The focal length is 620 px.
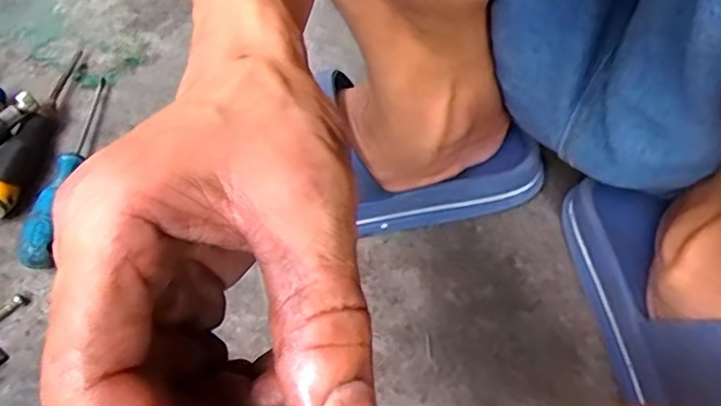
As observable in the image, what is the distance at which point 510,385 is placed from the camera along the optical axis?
37.5 cm

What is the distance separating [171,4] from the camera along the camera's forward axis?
0.618 m

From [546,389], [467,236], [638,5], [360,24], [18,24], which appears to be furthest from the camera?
[18,24]

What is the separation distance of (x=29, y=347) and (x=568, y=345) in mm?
327

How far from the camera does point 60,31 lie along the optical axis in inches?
22.72

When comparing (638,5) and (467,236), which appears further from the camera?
(467,236)

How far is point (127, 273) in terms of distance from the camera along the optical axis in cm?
13.4

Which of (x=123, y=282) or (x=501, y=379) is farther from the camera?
(x=501, y=379)

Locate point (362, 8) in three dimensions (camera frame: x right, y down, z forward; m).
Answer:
(0.001, -0.092, 0.287)

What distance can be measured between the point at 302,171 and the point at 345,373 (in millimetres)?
47

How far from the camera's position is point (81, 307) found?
0.423 feet

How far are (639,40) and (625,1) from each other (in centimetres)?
1.5

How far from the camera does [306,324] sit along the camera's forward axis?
0.142 m

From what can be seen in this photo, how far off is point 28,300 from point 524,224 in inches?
13.39

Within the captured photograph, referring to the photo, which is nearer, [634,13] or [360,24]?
[634,13]

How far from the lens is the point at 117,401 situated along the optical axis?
0.415 ft

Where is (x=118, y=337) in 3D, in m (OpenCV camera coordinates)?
(-0.052, 0.029, 0.130)

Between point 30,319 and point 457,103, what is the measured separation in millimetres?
300

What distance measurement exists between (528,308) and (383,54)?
0.190m

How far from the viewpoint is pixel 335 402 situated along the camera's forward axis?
14.0 cm

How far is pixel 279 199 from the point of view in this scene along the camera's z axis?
14.7cm

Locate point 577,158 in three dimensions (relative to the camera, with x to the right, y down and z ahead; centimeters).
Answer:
(11.9, -2.5, 35.7)

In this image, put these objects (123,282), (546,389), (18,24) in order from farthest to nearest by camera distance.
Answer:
(18,24)
(546,389)
(123,282)
